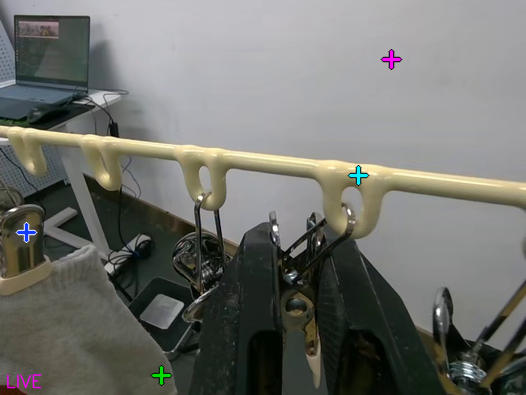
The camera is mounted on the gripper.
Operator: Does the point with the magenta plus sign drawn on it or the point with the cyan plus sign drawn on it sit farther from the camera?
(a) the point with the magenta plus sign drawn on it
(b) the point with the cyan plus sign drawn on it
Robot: a
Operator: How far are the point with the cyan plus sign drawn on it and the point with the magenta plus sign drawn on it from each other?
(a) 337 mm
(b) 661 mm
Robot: b
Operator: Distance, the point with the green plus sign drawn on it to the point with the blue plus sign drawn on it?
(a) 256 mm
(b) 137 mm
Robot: b
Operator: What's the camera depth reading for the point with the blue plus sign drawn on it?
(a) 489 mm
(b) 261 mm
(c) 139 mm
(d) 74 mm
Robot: c
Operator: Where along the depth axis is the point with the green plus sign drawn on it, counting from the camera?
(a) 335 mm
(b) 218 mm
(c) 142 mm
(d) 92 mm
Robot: b
